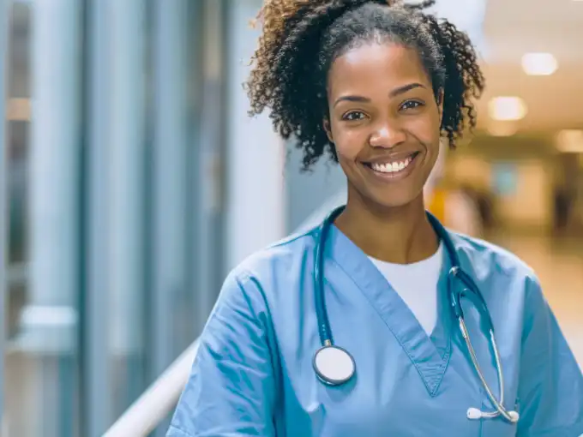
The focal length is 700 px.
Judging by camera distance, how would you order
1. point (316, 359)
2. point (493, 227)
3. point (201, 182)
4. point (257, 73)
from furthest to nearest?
point (493, 227)
point (201, 182)
point (257, 73)
point (316, 359)

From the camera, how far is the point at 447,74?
2.71 feet

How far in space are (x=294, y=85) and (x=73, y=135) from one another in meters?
1.23

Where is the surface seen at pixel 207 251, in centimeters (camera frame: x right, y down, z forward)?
(-36, 14, 298)

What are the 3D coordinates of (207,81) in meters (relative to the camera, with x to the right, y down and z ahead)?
(-0.35, -0.57, 2.95)

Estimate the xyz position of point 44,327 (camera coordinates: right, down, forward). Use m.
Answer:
(-0.73, 0.32, 2.07)

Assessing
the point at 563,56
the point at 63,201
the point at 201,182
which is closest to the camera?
the point at 63,201

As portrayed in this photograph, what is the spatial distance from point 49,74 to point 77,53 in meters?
0.14

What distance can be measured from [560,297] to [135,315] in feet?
12.1

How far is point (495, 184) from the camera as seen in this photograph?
15.1m

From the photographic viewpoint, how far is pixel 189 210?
9.30 ft

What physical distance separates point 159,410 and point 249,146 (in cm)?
224

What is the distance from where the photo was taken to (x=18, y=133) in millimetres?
2051

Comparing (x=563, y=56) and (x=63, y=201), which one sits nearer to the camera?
(x=63, y=201)

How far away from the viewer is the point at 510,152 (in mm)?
14258

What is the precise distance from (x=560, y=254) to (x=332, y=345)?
9.12 metres

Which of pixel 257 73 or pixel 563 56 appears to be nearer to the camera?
pixel 257 73

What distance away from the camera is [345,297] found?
779 millimetres

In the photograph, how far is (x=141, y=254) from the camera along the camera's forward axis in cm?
243

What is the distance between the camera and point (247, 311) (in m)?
0.73

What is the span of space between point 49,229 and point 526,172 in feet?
46.0

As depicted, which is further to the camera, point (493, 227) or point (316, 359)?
point (493, 227)

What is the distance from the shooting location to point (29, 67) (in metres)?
2.07
